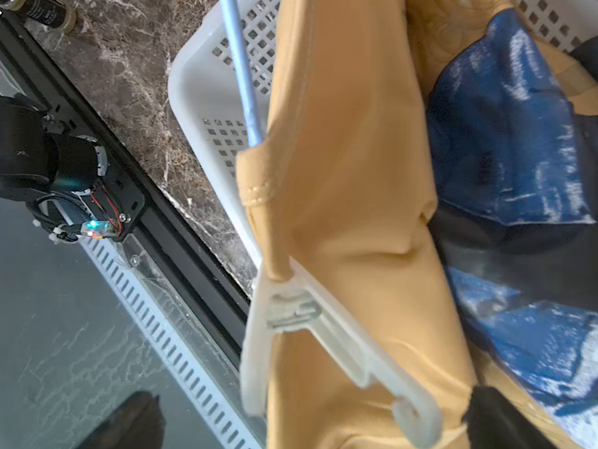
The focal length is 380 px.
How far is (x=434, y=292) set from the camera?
0.15 meters

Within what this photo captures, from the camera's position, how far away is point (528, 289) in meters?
0.14

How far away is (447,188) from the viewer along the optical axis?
18.1cm

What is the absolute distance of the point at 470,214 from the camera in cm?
16.2

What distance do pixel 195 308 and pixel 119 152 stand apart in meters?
0.21

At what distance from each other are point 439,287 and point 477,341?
38 millimetres

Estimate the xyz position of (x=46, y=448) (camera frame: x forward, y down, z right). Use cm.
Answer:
(53.6, 27.1, -33.1)

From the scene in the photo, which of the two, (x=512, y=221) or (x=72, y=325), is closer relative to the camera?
(x=512, y=221)

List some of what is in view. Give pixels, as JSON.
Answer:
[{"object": "clothespin", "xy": [337, 332]}]

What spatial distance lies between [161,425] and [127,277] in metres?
0.41

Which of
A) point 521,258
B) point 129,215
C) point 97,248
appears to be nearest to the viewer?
point 521,258

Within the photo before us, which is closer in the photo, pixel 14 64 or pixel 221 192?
pixel 221 192

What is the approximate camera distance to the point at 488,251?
146mm

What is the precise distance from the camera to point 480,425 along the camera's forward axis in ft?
0.30

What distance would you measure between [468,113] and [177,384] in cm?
41.3

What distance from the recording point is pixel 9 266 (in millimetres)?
560

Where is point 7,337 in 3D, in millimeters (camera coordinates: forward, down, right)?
(564, 145, -409)

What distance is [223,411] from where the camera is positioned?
0.43 metres
